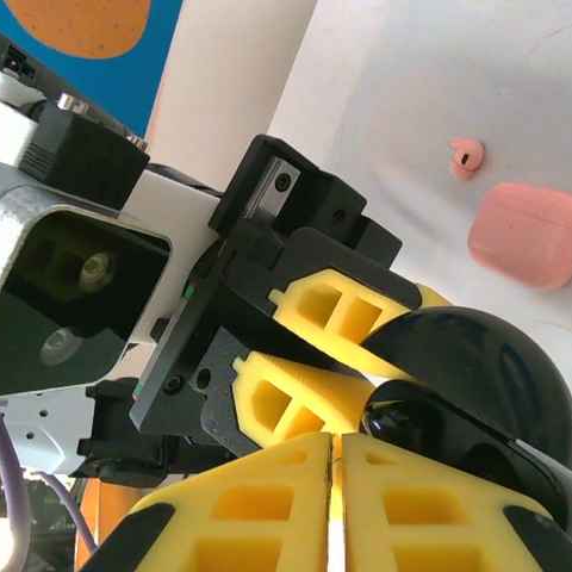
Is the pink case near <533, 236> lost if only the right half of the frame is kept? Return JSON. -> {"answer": "no"}
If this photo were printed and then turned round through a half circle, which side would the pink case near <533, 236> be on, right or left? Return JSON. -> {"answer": "left"}
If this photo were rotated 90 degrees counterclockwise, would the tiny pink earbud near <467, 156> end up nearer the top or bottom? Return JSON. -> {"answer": "top"}
